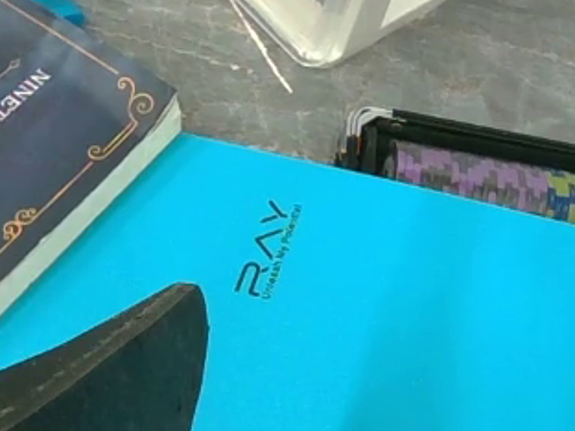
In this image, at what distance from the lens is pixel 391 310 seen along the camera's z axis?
0.289 m

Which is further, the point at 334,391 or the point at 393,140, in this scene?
the point at 393,140

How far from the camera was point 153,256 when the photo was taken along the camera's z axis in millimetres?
302

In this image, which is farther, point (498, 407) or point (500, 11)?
point (500, 11)

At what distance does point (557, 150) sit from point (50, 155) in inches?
8.16

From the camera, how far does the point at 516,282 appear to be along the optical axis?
29.2 centimetres

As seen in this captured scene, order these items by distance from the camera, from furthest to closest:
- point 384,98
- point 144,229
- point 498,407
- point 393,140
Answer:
point 384,98
point 393,140
point 144,229
point 498,407

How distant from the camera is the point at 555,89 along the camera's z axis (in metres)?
0.406

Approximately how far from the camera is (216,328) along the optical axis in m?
0.288

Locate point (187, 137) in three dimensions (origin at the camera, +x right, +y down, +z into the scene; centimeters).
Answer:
(-3.7, -3.1, 32.5)

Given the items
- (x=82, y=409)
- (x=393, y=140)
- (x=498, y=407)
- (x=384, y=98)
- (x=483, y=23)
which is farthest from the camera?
(x=483, y=23)

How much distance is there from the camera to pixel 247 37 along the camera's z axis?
0.388m

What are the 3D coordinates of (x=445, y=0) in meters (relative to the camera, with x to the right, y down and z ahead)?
(0.084, -0.114, 0.413)

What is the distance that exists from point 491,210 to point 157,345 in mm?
204

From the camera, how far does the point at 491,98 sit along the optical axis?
39.7 cm

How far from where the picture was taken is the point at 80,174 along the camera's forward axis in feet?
0.991

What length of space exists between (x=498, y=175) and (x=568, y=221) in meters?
0.036

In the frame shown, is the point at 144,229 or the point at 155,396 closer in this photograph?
the point at 155,396

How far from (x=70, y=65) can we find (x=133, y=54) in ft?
0.188

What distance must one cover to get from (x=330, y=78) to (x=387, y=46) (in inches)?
1.47

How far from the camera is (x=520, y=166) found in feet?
1.088

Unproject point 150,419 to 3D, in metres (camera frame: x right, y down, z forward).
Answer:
(-0.020, 0.030, 0.125)

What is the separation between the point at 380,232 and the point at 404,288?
24 mm
